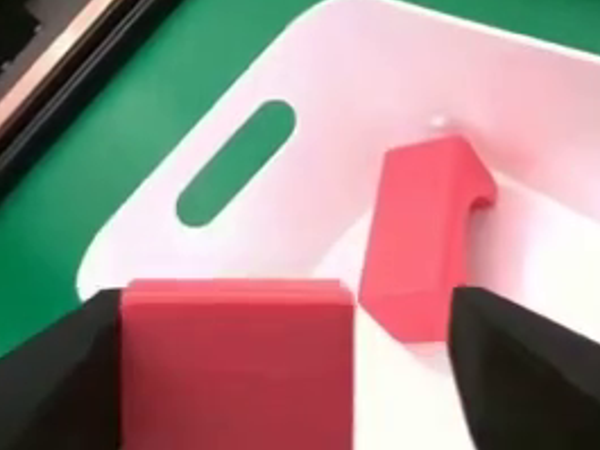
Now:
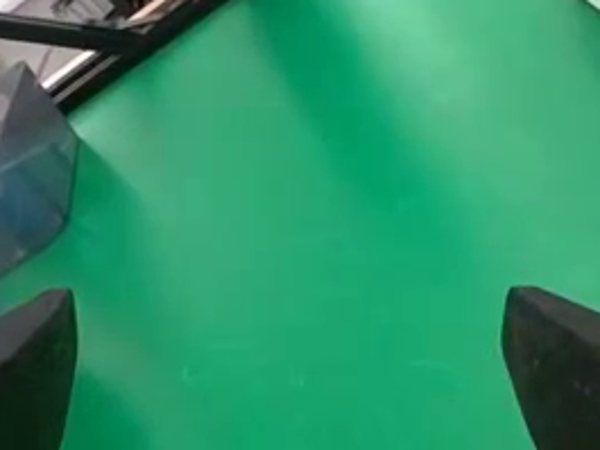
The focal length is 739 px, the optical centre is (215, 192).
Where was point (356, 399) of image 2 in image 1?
out of view
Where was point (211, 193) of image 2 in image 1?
out of view
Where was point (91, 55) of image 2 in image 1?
out of view
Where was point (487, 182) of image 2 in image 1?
out of view
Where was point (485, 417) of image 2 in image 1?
out of view
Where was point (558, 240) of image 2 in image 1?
out of view
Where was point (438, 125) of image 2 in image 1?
out of view
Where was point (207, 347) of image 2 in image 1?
out of view
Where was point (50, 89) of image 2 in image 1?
out of view
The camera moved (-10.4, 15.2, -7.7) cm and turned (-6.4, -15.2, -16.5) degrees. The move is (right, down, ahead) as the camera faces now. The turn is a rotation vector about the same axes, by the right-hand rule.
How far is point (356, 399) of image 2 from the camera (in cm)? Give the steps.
Same point in image 1: out of view, so can't triangulate
Depth by eye ≈ 25.8 cm
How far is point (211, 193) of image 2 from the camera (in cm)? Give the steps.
Same point in image 1: out of view, so can't triangulate
Depth by eye ≈ 43.2 cm
